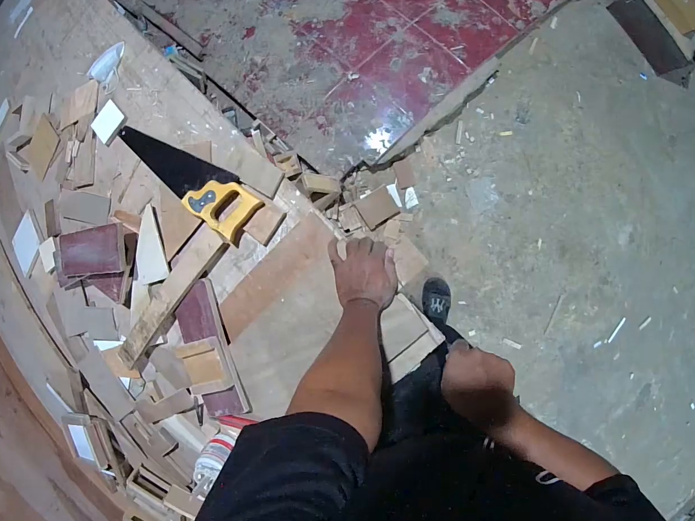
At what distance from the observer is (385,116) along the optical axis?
1.148m

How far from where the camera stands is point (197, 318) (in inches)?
25.39

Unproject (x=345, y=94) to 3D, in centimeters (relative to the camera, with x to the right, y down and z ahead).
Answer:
(-2.1, -59.8, 115.5)

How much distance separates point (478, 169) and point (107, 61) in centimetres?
128.8

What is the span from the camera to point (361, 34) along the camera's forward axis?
43.54 inches

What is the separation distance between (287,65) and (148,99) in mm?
693

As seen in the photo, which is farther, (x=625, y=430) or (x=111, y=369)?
(x=625, y=430)

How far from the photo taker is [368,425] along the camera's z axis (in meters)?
0.292

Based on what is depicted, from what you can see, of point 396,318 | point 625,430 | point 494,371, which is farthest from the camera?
point 625,430

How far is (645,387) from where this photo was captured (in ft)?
4.378

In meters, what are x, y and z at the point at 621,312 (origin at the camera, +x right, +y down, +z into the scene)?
(1.329, 0.241, 1.295)

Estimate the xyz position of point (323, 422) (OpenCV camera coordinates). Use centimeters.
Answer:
(-2.2, 13.2, 26.4)

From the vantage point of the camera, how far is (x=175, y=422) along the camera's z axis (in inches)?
27.50

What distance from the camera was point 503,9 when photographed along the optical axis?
997mm

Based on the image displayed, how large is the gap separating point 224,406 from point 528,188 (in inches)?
50.99

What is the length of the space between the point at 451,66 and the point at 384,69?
24.3cm

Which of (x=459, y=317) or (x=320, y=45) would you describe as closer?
(x=320, y=45)

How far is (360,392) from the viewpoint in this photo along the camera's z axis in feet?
1.050

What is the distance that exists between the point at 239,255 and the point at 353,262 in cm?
22.9

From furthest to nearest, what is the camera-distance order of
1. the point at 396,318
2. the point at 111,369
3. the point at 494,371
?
the point at 111,369 > the point at 396,318 > the point at 494,371

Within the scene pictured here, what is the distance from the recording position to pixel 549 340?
1337 millimetres

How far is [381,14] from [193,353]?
1268 mm

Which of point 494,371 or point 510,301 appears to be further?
point 510,301
